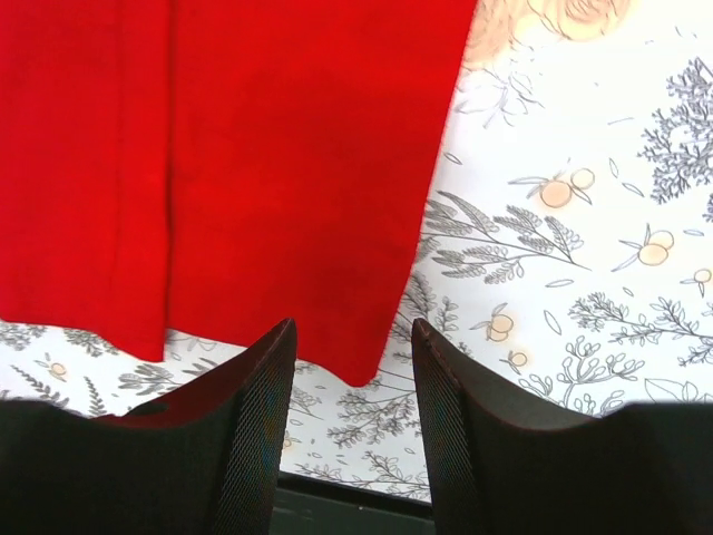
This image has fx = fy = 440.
### i need the depth for point (302, 486)
Use mm. Use a full sentence.
The camera depth at point (302, 486) is 248 mm.

### What's the camera depth reading for point (58, 260)? Use mm. Use a full sentence.
The picture puts point (58, 260) at a depth of 204 mm.

### is point (476, 309) closer than 100 mm to the camera
no

### Which is nearer in depth, point (475, 65) or point (593, 303)? Use a full sentence.
Between point (593, 303) and point (475, 65), the nearer to the camera turns out to be point (475, 65).

